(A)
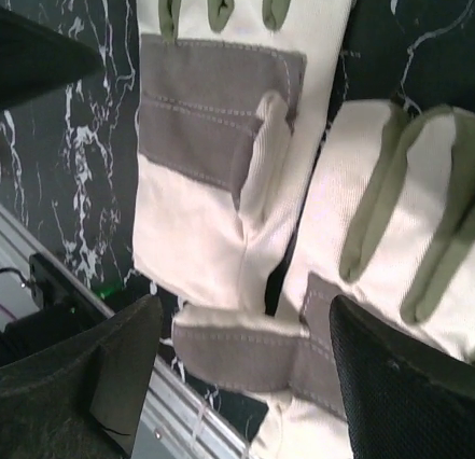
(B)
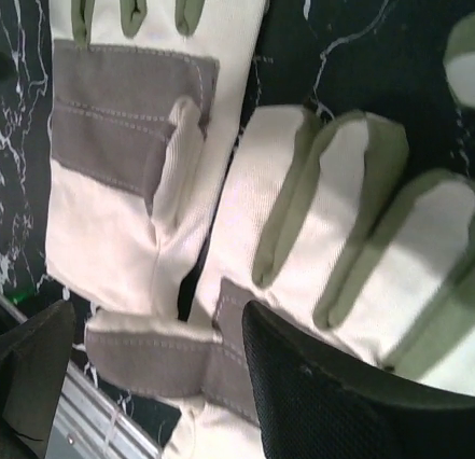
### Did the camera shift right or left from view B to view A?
Left

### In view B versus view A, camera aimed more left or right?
Right

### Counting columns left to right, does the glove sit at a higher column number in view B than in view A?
No

